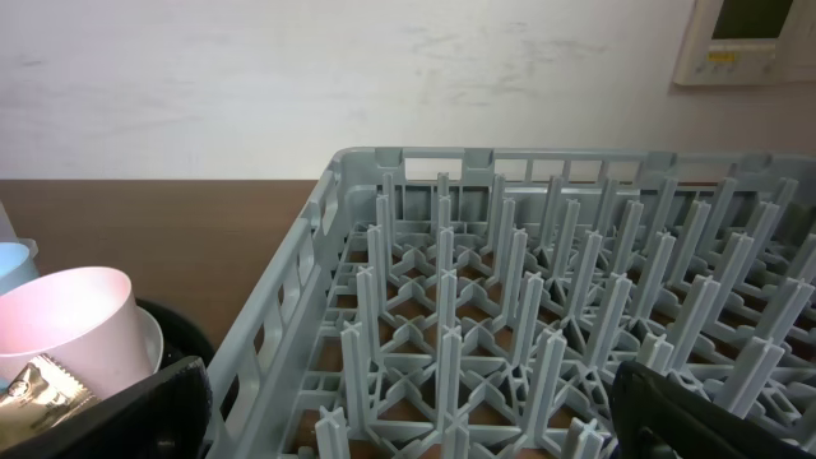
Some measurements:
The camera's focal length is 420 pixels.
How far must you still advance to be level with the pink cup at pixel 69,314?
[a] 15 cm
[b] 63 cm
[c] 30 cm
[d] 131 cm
[a]
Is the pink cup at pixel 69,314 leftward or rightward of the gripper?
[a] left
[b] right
[a]
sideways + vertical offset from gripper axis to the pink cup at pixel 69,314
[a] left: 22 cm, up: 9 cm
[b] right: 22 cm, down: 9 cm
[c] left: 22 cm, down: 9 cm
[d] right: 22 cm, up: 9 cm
[c]
